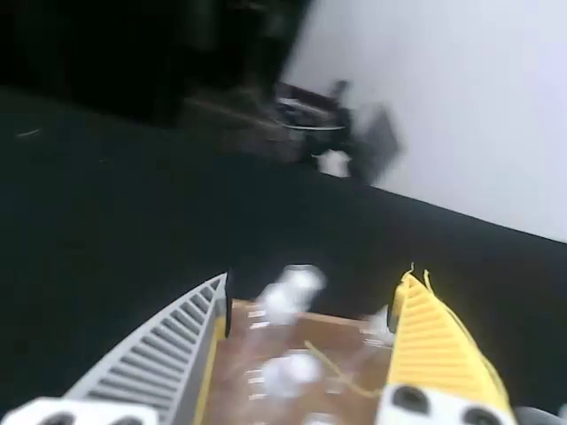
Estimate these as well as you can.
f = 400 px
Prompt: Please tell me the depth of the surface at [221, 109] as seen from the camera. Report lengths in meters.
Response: The surface at [221, 109] is at a depth of 1.654 m.

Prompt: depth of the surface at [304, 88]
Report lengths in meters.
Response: The z-distance from the camera to the surface at [304, 88] is 1.828 m.

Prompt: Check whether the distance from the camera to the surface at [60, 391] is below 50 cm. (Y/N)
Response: Y.

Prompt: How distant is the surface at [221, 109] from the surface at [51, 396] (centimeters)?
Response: The surface at [51, 396] and the surface at [221, 109] are 147.4 cm apart.

